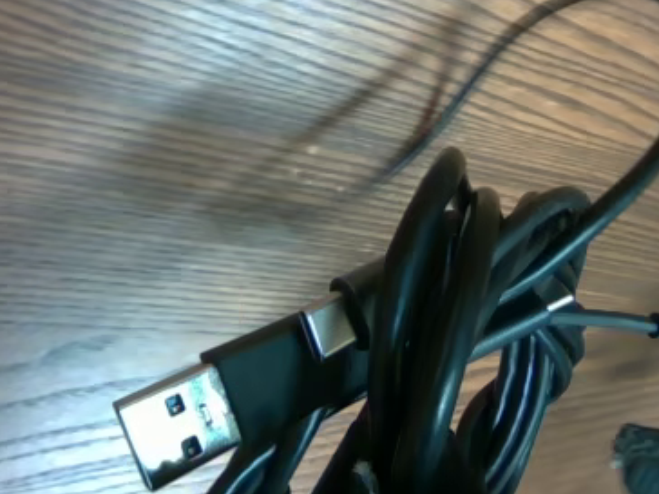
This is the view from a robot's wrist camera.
Quick one: depth of the spot at pixel (247, 286)?
Options: 24 cm | 37 cm | 15 cm
=> 24 cm
How far from the spot at pixel (247, 286) is the spot at pixel (410, 279)?
Options: 16 cm | 7 cm | 35 cm
=> 16 cm
Please report the distance between the lens and the spot at pixel (410, 279).
Options: 4 cm | 8 cm
=> 8 cm
What is the direct line distance between the spot at pixel (236, 225) and the spot at pixel (163, 98)?
Options: 3 cm | 5 cm | 12 cm | 8 cm
=> 5 cm
Depth to the spot at pixel (163, 98), please.
Options: 8 cm | 21 cm | 13 cm
=> 21 cm
What's the distance from my viewpoint to the spot at pixel (236, 225)?
Options: 39 cm | 23 cm | 66 cm | 114 cm
=> 23 cm
